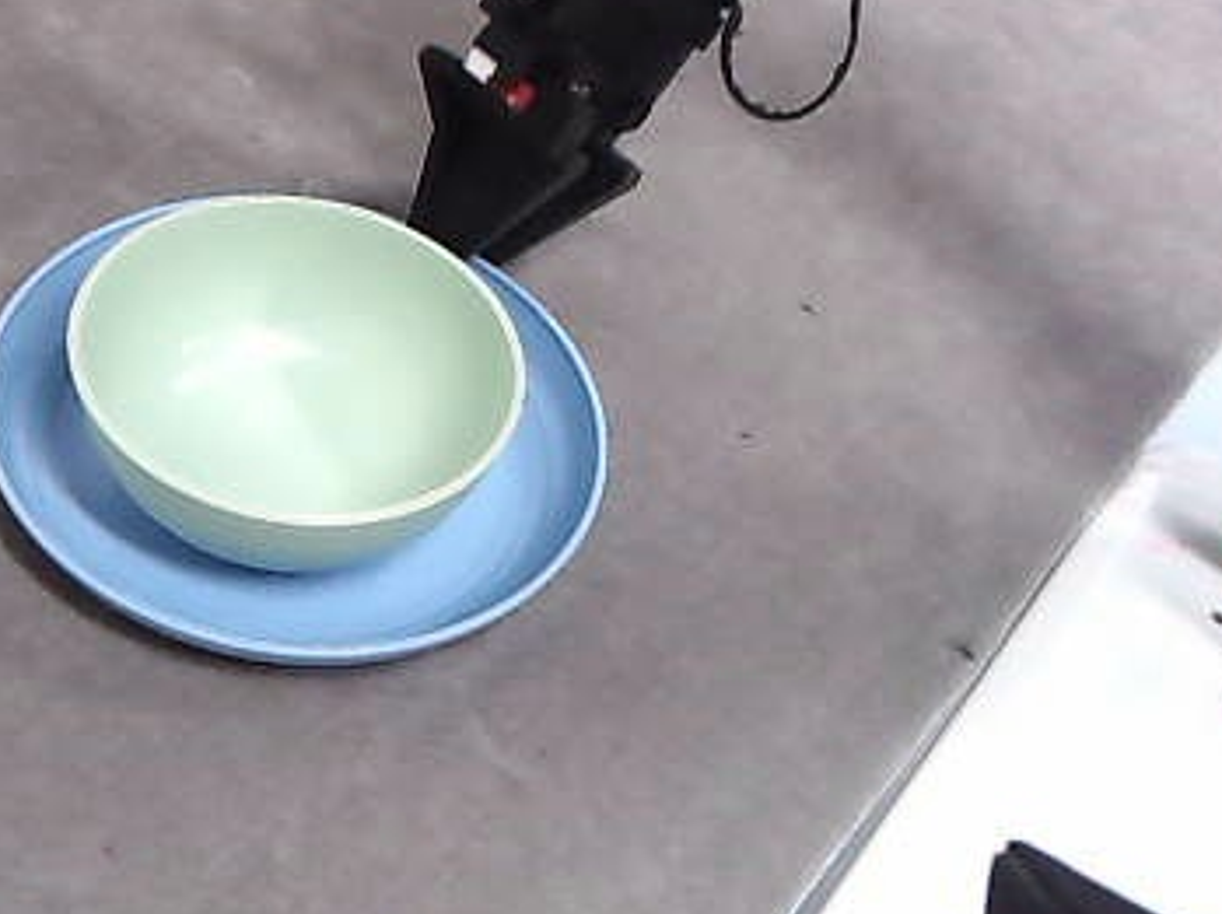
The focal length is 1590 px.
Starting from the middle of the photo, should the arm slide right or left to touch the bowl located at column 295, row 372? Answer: left
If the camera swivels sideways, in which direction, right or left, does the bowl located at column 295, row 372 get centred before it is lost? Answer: left
